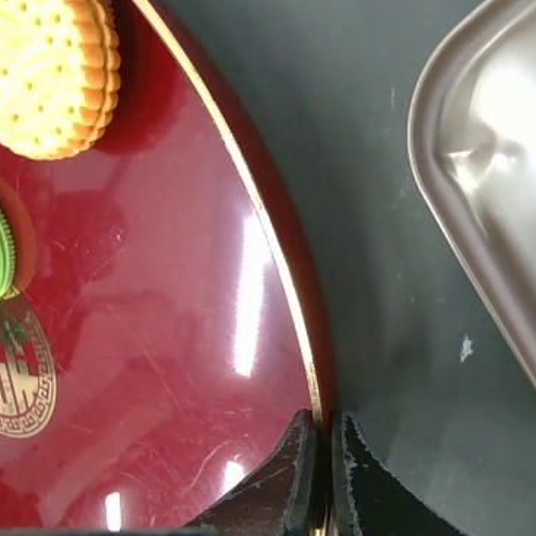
### If the gripper swept sideways toward the orange cookie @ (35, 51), which of its sides, left or right, would the gripper reach first, as seen from the camera?
right

### Does dragging the red plate @ (158, 354) leftward take it away from the middle of the image?
yes

